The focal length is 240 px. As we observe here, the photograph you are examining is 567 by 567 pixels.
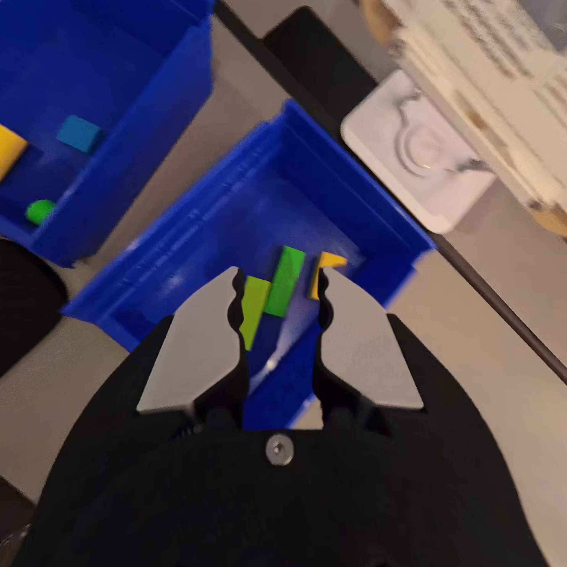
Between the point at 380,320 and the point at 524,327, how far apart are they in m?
0.450

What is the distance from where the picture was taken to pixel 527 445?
1.196 ft

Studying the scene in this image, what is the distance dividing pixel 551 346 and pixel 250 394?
1.571 ft

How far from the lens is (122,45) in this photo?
30.2cm

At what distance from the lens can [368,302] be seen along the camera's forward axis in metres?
0.100

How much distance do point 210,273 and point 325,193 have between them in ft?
0.589

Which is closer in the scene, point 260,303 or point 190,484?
point 190,484

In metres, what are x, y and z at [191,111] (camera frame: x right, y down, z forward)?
(-0.116, -0.218, 0.301)

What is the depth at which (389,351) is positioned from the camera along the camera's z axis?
7.8 centimetres

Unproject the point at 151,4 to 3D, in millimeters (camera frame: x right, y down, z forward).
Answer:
(-141, -299, 255)

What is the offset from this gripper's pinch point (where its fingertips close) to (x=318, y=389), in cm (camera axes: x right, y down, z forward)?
(1.3, 4.0, -6.9)

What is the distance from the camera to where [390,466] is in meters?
0.048

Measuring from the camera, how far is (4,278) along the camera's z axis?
0.262 m

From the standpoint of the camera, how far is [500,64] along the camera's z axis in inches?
7.38

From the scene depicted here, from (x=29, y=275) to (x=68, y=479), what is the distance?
1.073 feet

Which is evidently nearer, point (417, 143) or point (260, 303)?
point (260, 303)

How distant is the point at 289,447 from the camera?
51 millimetres

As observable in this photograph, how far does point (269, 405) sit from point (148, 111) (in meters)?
0.322

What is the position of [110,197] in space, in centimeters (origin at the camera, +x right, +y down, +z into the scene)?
(-18.2, -9.0, 25.0)

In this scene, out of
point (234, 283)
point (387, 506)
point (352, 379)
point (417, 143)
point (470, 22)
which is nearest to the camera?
point (387, 506)

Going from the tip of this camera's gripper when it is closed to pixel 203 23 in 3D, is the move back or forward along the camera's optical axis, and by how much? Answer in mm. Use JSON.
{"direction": "forward", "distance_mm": 86}

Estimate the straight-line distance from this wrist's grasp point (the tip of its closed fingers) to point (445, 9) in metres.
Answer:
0.247

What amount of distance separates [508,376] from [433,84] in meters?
0.415

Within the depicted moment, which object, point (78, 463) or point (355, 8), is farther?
point (355, 8)

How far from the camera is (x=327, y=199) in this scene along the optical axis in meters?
0.306

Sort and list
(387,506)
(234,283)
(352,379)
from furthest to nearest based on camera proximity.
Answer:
(234,283) → (352,379) → (387,506)

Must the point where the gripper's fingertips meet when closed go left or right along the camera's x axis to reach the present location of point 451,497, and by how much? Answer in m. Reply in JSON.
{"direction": "right", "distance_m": 0.032}
